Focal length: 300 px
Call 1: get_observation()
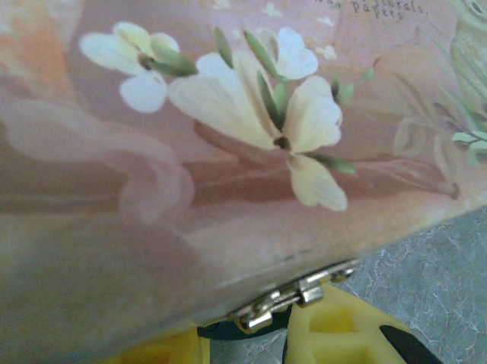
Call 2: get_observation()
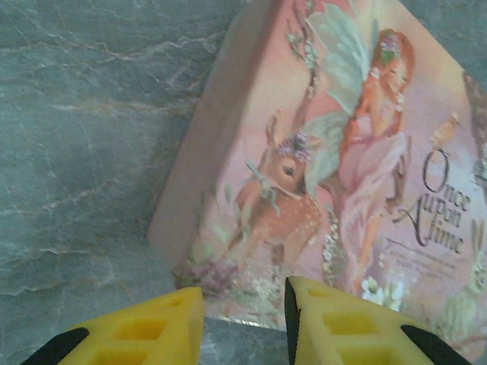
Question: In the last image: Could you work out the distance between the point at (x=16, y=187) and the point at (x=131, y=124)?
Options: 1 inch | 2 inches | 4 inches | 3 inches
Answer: 3 inches

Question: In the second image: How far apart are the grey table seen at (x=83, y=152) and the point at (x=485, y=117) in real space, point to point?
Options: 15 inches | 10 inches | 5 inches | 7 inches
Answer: 10 inches

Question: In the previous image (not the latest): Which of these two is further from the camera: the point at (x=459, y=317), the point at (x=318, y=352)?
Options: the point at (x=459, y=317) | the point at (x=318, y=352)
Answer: the point at (x=459, y=317)

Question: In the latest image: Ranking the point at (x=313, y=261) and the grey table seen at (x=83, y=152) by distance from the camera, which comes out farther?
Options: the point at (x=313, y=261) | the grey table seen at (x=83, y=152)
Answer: the grey table seen at (x=83, y=152)

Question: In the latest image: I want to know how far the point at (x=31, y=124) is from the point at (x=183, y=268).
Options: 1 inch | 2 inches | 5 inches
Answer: 5 inches

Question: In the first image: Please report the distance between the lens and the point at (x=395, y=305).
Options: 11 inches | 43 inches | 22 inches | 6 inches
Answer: 6 inches

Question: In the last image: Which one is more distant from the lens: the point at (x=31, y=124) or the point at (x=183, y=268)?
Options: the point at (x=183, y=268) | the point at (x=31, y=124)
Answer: the point at (x=31, y=124)

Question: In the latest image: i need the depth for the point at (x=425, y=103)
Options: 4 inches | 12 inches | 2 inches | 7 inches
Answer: 7 inches

